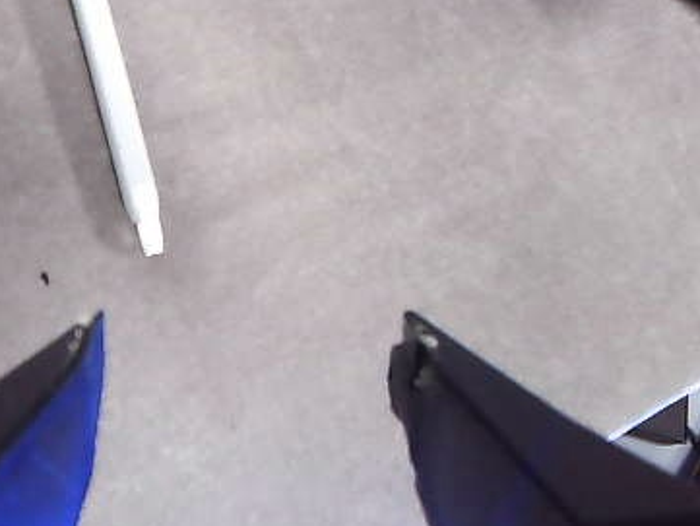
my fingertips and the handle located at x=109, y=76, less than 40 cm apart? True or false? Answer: True
